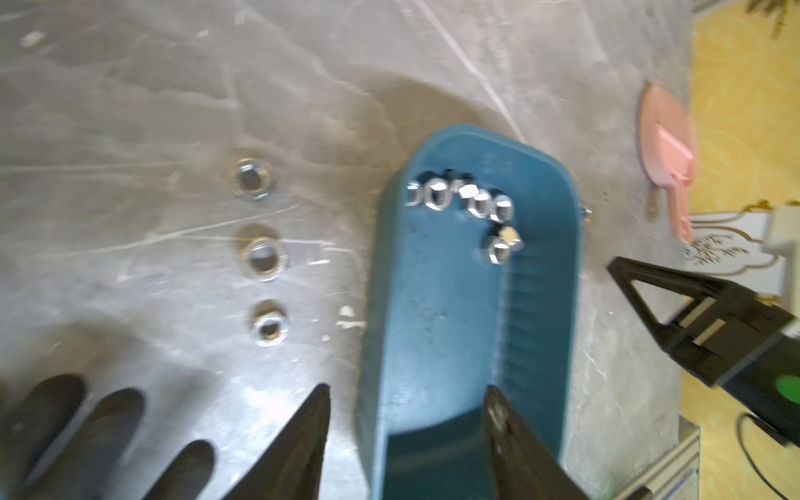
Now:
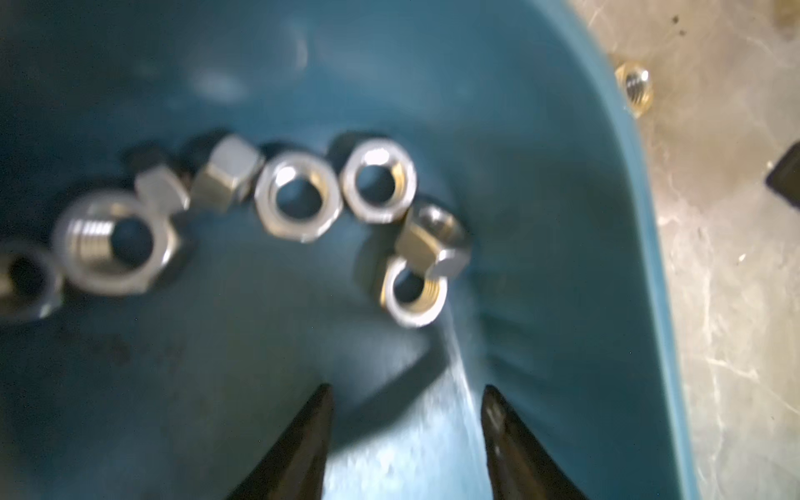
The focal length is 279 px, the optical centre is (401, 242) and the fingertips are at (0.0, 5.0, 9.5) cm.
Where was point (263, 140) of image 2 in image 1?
[478, 182]
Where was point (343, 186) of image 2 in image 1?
[492, 206]
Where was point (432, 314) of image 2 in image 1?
[501, 262]
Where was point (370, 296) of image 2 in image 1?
[482, 248]
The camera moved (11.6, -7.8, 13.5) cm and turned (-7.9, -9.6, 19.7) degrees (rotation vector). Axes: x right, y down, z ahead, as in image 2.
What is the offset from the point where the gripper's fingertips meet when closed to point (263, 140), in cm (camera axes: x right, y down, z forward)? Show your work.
Match in image 1: (478, 182)
Lens distortion: small
Corrected for the turn = (478, 182) rotated by (7.9, 9.6, -19.7) degrees = (500, 102)
Parallax in x = 500 − 263 = 237 px
Pixels from centre = 500 − 401 = 99 px
Depth = (focal length × move right − pixels from centre × move ahead) / parallax = (279 × 11.6 − 99 × 13.5) / 237 = (3236.4 − 1336.5) / 237 = 1899.9 / 237 = 8.0 cm
Right of the camera = (x − centre x) × depth / focal length = (263 − 401) × 8.0 / 279 = -4.0 cm
Down from the camera = (y − centre y) × depth / focal length = (140 − 242) × 8.0 / 279 = -2.9 cm
From the fingertips = (right, down, depth) − fingertips = (-4.0, -2.9, 8.0) − (0.0, 5.0, 9.5) = (-4.0, -7.9, -1.5) cm
Would the fingertips close on that exact spot? no
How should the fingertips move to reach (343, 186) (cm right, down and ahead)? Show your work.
Match in image 1: (492, 206)
Lens distortion: small
Corrected for the turn = (492, 206) rotated by (7.9, 9.6, -19.7) degrees = (524, 122)
Parallax in x = 524 − 343 = 181 px
Pixels from centre = 524 − 401 = 123 px
Depth = (focal length × move right − pixels from centre × move ahead) / parallax = (279 × 11.6 − 123 × 13.5) / 181 = (3236.4 − 1660.5) / 181 = 1575.9 / 181 = 8.7 cm
Right of the camera = (x − centre x) × depth / focal length = (343 − 401) × 8.7 / 279 = -1.8 cm
Down from the camera = (y − centre y) × depth / focal length = (186 − 242) × 8.7 / 279 = -1.7 cm
From the fingertips = (right, down, depth) − fingertips = (-1.8, -1.7, 8.7) − (0.0, 5.0, 9.5) = (-1.8, -6.7, -0.8) cm
Would the fingertips close on that exact spot? no
